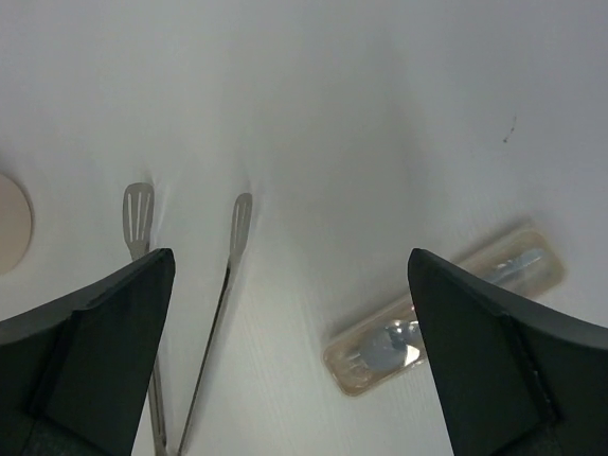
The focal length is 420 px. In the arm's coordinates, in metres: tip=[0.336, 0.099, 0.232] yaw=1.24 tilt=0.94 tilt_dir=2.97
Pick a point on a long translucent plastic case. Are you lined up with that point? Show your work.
Long translucent plastic case: pixel (383, 349)
Spot straight below the gripper: (348, 239)
Gap right in the image: about 0.030 m
Gap up in the image: about -0.089 m
Image right, in the arm's axes = (cos(yaw), sin(yaw)) = (cos(1.24), sin(1.24)) = (0.325, 0.946)
Image up, in the arm's axes = (-sin(yaw), cos(yaw)) = (-0.946, 0.325)
Move = gap right * image right + gap up * image up = 0.030 * (0.325, 0.946) + (-0.089) * (-0.946, 0.325) = (0.094, -0.001) m
New position = tip + move = (0.336, 0.099) + (0.094, -0.001) = (0.430, 0.098) m
Distance to move = sqrt(0.094^2 + (-0.001)^2) = 0.094 m
Lined up (within 0.02 m)? 0.094 >= 0.02, so no
